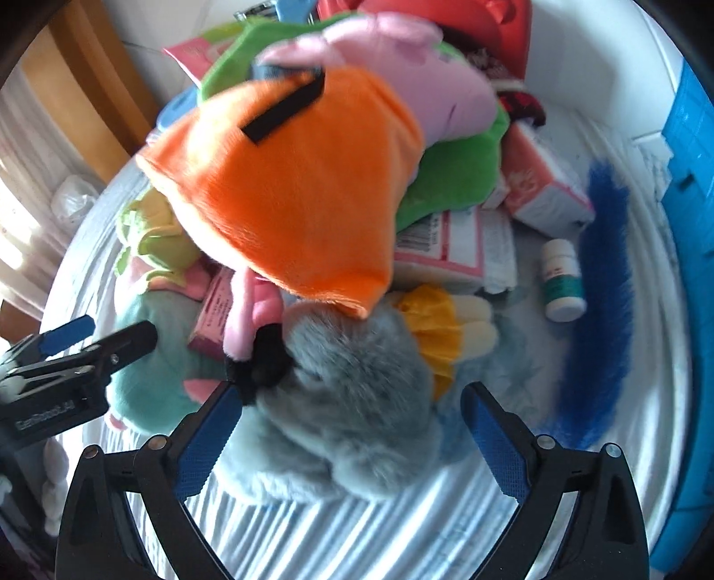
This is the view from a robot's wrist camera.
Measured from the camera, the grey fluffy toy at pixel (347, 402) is 102 millimeters away.
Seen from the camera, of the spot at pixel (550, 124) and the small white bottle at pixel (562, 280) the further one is the spot at pixel (550, 124).
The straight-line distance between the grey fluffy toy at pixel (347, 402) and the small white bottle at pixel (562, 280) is 178 millimeters.
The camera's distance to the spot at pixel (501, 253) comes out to 176 millimeters.
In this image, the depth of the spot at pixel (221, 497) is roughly 154 millimeters.
